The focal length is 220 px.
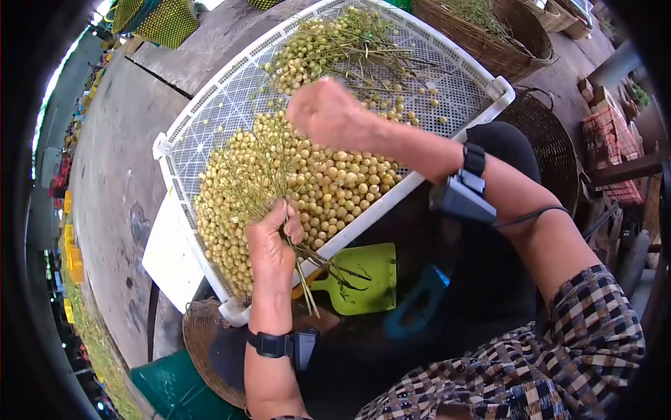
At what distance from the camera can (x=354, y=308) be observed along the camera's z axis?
0.68 metres

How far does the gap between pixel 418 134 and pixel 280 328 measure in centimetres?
28.7

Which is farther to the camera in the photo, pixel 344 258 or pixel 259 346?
pixel 344 258

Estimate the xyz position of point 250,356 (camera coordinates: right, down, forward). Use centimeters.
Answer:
(-14.4, 20.8, 23.4)

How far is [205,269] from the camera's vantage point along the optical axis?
0.40m

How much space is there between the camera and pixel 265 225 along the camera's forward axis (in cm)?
26.1

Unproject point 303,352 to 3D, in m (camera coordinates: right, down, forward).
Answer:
(-0.065, 0.194, 0.248)

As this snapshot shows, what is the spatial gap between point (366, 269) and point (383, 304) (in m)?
0.14

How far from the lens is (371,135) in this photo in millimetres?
196

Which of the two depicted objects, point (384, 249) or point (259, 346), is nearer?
point (259, 346)

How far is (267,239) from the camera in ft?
0.84

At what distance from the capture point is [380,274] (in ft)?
2.29

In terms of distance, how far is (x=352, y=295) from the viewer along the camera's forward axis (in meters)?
0.70

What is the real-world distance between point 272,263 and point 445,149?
23.8 centimetres

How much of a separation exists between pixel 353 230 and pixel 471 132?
0.27m

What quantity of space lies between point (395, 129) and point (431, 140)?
0.120 feet

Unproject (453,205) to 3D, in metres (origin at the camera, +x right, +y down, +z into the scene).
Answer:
(0.090, -0.006, 0.172)

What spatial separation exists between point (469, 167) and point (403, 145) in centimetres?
6.9

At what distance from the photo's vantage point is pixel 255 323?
24.3 cm

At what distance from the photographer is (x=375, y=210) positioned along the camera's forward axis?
35.2 cm
